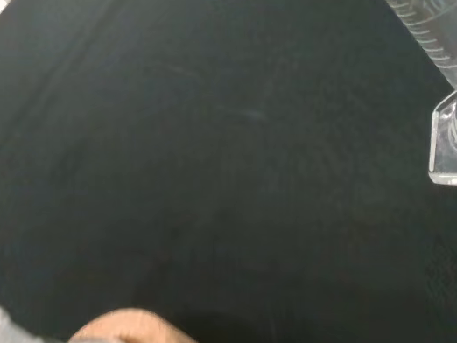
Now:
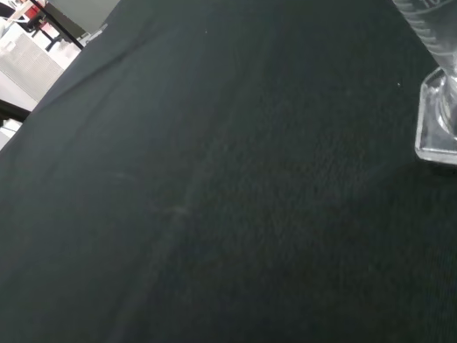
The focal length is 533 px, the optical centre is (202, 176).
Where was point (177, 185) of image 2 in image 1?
[247, 92]
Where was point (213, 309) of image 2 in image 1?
[301, 199]
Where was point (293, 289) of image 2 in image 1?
[373, 193]
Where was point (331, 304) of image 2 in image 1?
[406, 207]
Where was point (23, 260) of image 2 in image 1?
[80, 133]
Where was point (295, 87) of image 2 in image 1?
[364, 22]
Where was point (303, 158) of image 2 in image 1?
[376, 90]
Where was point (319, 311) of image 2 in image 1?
[396, 210]
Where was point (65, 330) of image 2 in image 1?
[151, 199]
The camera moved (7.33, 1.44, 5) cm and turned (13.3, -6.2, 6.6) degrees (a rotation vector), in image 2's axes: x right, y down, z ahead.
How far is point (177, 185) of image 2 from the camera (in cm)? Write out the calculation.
In image 1: (247, 92)
Lens distortion: small
Corrected for the turn = (247, 92) rotated by (-13.3, 6.2, -6.6) degrees = (302, 208)
Shift in x = 302 - 177 = 125 px
Pixels from centre = 302 - 202 = 100 px
Depth = (focal length · move right - pixels from centre · move ahead) / shift = (533 · 7.33 - 100 · 5) / 125 = (3906.89 - 500) / 125 = 3406.89 / 125 = 27.3 cm
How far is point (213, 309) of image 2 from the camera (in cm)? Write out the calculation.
In image 1: (301, 199)
Lens distortion: small
Corrected for the turn = (301, 199) rotated by (-13.3, 6.2, -6.6) degrees = (377, 313)
Shift in x = 377 - 213 = 164 px
Pixels from centre = 377 - 202 = 175 px
Depth = (focal length · move right - pixels from centre · move ahead) / shift = (533 · 7.33 - 175 · 5) / 164 = (3906.89 - 875) / 164 = 3031.89 / 164 = 18.5 cm
